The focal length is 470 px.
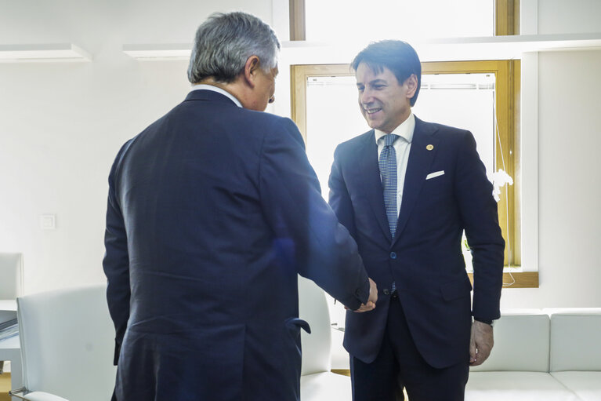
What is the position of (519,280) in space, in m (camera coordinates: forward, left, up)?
(3.03, -1.41, -0.51)

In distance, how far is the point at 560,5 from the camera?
301cm

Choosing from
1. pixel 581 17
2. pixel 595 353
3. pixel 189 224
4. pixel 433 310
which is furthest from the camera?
pixel 581 17

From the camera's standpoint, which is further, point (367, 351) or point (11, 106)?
point (11, 106)

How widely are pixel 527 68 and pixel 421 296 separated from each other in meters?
2.31

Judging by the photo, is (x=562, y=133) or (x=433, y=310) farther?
(x=562, y=133)

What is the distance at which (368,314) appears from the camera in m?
1.38

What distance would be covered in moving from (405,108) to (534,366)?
153 centimetres

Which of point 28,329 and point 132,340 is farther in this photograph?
point 28,329

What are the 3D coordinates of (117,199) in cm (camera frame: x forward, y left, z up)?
(107, 42, 0)

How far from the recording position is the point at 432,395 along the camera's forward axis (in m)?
1.29

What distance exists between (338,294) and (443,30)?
2.61 m

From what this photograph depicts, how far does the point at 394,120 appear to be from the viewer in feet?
4.77

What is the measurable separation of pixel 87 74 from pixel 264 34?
2.55 meters

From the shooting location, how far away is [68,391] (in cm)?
158

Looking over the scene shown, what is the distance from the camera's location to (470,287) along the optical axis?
4.51ft

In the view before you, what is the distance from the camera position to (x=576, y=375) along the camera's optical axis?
217 cm

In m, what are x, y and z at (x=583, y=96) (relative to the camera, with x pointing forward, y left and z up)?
(3.06, -1.83, 0.68)

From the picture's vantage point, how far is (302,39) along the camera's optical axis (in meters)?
3.13

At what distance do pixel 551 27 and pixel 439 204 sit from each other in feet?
7.72

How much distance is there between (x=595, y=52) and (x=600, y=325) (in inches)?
71.3

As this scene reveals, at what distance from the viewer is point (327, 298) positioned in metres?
3.06

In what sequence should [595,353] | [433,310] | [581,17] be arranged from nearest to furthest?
[433,310]
[595,353]
[581,17]
